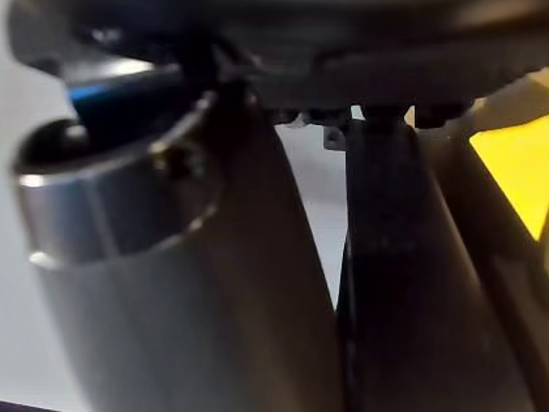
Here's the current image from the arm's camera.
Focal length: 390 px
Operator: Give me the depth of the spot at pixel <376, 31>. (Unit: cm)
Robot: 4.2
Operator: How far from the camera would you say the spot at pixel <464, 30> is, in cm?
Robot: 4.2
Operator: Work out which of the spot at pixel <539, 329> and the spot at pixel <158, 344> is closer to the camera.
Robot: spot at pixel <158, 344>
